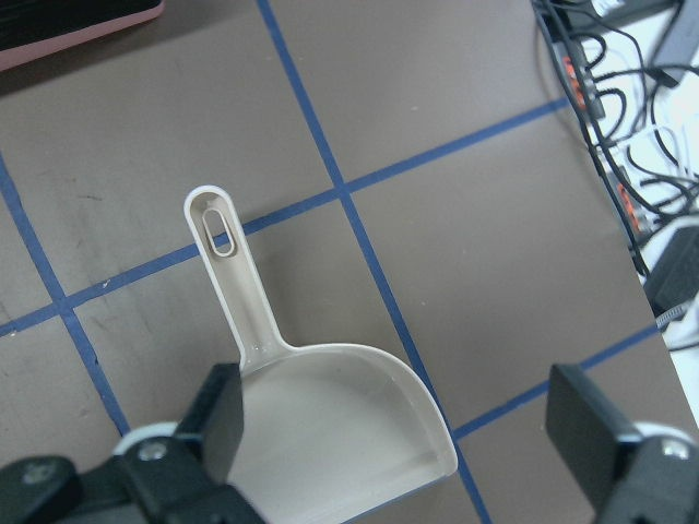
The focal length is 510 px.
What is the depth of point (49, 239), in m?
0.40
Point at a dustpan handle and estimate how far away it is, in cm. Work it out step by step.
Position in the image: (229, 262)
Edge pixels: (202, 186), (266, 362)
Span in the image = √((266 - 202)² + (362 - 186)²) = 187 px
Real span ≈ 15.7 cm
Distance from the camera = focal length × real span / span in the image = 510 × 15.7 / 187 = 42.8 cm
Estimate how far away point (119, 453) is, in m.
0.11
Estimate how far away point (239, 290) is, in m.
0.43
